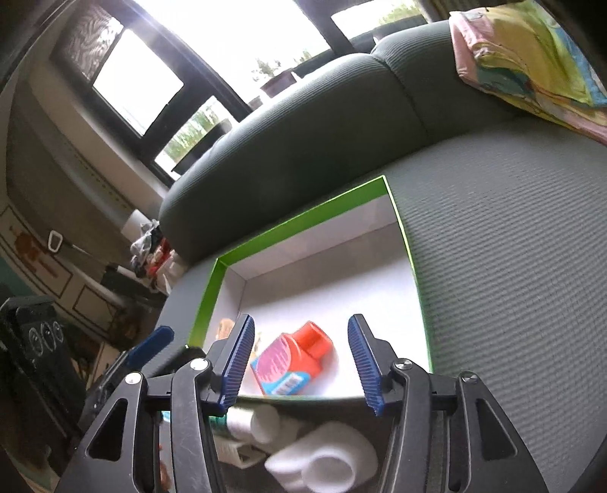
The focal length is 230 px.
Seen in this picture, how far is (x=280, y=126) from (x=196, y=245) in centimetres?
40.9

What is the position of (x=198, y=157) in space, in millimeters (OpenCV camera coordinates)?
(-603, -595, 1183)

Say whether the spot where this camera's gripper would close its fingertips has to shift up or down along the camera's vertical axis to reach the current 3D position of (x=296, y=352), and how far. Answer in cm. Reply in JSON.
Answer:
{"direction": "down", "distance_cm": 4.6}

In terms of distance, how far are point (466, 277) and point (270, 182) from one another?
1.350 ft

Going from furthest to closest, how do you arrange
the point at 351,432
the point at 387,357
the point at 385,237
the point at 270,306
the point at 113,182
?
the point at 113,182
the point at 270,306
the point at 385,237
the point at 351,432
the point at 387,357

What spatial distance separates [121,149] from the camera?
958 millimetres

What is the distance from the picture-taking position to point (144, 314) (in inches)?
77.92

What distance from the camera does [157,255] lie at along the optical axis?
2.324 ft

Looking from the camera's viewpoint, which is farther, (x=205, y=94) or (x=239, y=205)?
(x=205, y=94)

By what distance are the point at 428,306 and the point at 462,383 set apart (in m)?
0.135

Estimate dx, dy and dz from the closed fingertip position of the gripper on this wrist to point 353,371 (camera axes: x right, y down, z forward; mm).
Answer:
(46, 64, 62)

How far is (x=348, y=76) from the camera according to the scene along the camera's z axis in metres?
0.334

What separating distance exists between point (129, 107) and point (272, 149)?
121.8cm

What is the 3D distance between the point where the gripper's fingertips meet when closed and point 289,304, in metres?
0.168

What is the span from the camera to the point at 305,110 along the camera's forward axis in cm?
38.1

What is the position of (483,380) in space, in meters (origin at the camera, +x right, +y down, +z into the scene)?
(0.134, 0.089, 0.116)

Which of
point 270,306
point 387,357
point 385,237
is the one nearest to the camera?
point 387,357

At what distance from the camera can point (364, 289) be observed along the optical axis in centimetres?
24.0

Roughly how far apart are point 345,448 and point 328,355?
104 mm

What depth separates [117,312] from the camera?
5.981 ft

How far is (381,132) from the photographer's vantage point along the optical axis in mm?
364

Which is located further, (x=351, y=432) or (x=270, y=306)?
(x=270, y=306)

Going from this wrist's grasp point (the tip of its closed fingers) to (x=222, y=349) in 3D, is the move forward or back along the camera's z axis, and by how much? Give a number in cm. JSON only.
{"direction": "back", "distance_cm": 3.9}

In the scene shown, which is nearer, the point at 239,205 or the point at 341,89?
the point at 341,89

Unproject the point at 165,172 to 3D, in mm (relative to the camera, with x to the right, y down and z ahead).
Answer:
(-841, -541, 1203)

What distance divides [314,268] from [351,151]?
24.5 centimetres

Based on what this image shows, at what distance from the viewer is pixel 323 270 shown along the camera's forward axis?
0.972 ft
